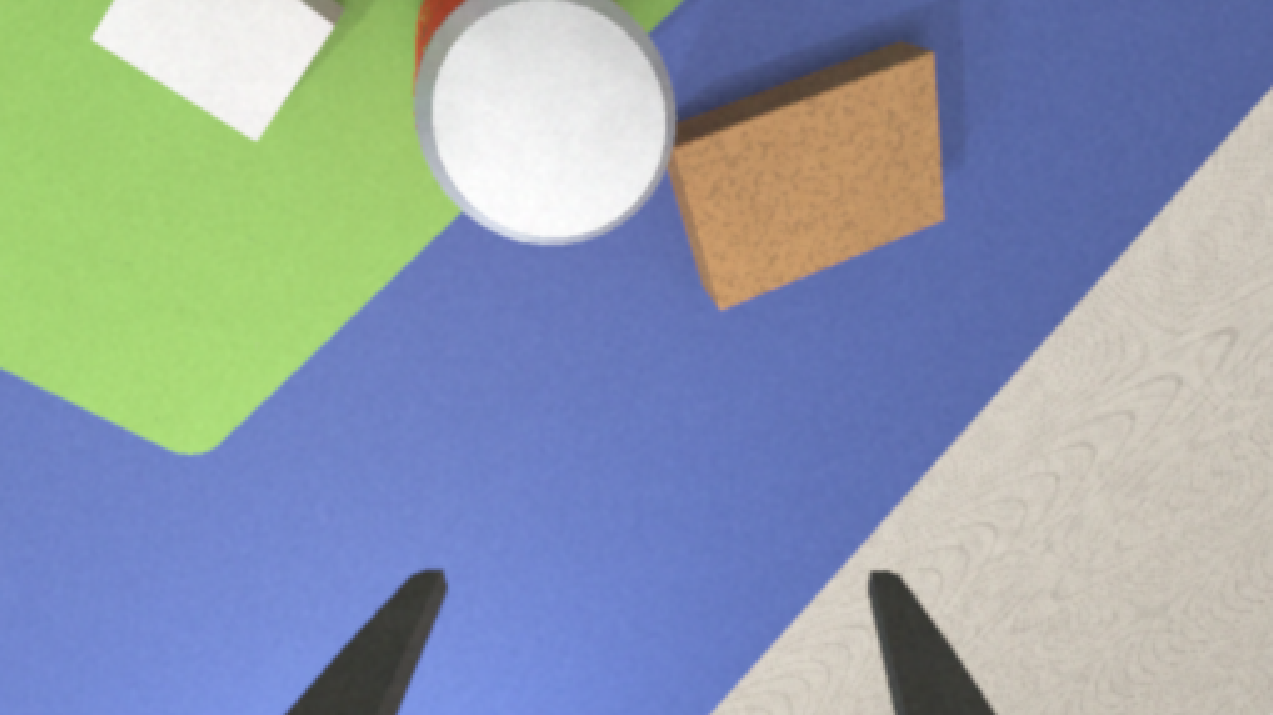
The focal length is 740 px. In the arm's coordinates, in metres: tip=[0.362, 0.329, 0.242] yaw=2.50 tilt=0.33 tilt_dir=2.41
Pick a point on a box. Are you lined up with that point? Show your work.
Box: pixel (811, 171)
Spot straight below the gripper: (512, 166)
Gap right in the picture ≈ 0.124 m
Gap up in the picture ≈ -0.005 m
Picture right, in the arm's axes = (cos(yaw), sin(yaw)) = (cos(2.50), sin(2.50)) = (-0.801, 0.598)
Picture up, in the arm's axes = (-sin(yaw), cos(yaw)) = (-0.598, -0.801)
Move = gap right × picture right + gap up × picture up = 0.124 × (-0.801, 0.598) + (-0.005) × (-0.598, -0.801) = (-0.096, 0.078) m
Target = tip + move = (0.362, 0.329) + (-0.096, 0.078) = (0.266, 0.407) m
Length of the move = √((-0.096)² + 0.078²) = 0.124 m
Lined up (within 0.02 m)? 0.124 ≥ 0.02, so no
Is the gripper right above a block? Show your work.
Block: pixel (218, 18)
Spot straight below the gripper: (512, 166)
Gap right in the picture ≈ -0.079 m
Gap up in the picture ≈ 0.062 m
Picture right, in the arm's axes = (cos(yaw), sin(yaw)) = (cos(2.50), sin(2.50)) = (-0.801, 0.598)
Picture up, in the arm's axes = (-sin(yaw), cos(yaw)) = (-0.598, -0.801)
Move = gap right × picture right + gap up × picture up = -0.079 × (-0.801, 0.598) + 0.062 × (-0.598, -0.801) = (0.026, -0.097) m
Target = tip + move = (0.362, 0.329) + (0.026, -0.097) = (0.388, 0.232) m
Length of the move = √(0.026² + (-0.097)²) = 0.100 m
Lined up (within 0.02 m)? 0.100 ≥ 0.02, so no
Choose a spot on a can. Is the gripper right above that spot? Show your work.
Can: pixel (538, 101)
Spot straight below the gripper: (512, 166)
Gap right in the picture ≈ 0.002 m
Gap up in the picture ≈ 0.051 m
Picture right, in the arm's axes = (cos(yaw), sin(yaw)) = (cos(2.50), sin(2.50)) = (-0.801, 0.598)
Picture up, in the arm's axes = (-sin(yaw), cos(yaw)) = (-0.598, -0.801)
Move = gap right × picture right + gap up × picture up = 0.002 × (-0.801, 0.598) + 0.051 × (-0.598, -0.801) = (-0.032, -0.040) m
Target = tip + move = (0.362, 0.329) + (-0.032, -0.040) = (0.330, 0.289) m
Length of the move = √((-0.032)² + (-0.040)²) = 0.051 m
Lined up (within 0.02 m)? 0.051 ≥ 0.02, so no
